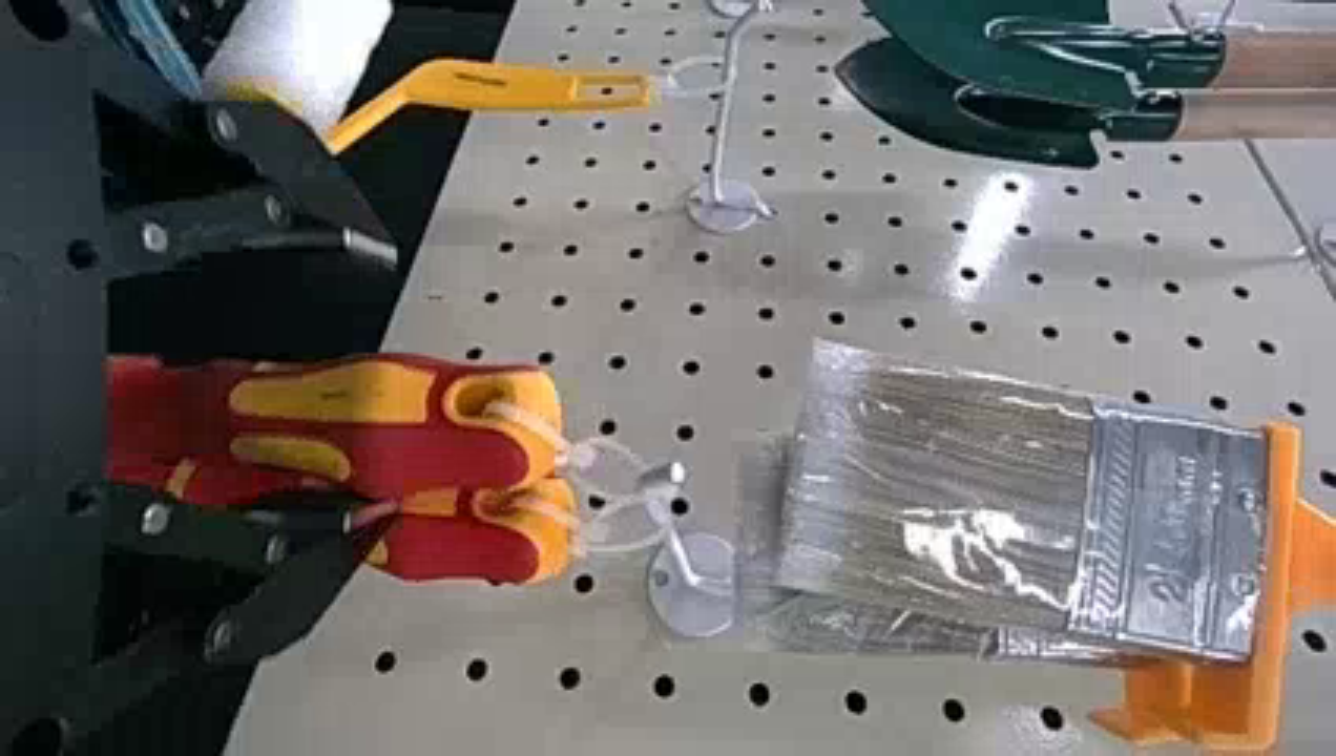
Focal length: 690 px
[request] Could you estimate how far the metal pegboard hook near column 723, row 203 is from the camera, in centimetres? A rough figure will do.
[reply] 32
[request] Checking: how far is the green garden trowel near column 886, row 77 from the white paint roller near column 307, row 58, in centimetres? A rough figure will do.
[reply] 21
